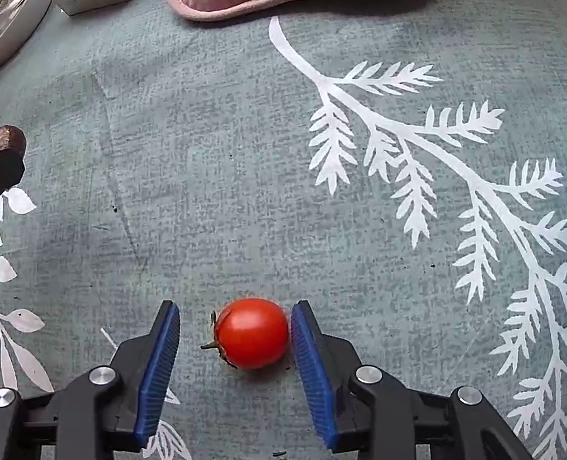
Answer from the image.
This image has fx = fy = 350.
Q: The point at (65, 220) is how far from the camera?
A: Around 6.9 inches.
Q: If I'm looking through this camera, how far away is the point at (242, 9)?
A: Around 6.5 inches.
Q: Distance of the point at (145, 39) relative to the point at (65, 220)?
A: Around 5.1 inches.
